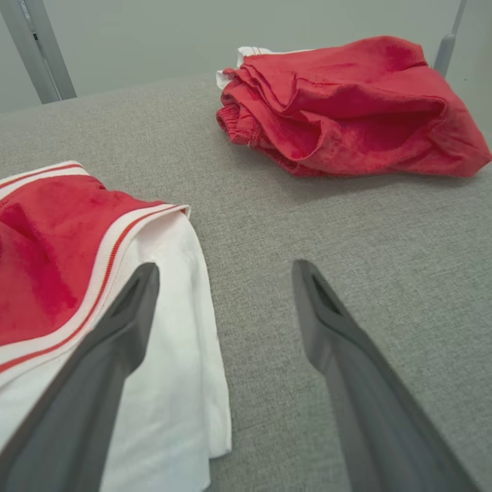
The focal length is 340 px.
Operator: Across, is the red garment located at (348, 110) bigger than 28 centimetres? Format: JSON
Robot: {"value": false}
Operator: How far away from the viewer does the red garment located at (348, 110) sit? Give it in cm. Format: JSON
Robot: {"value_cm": 20.2}
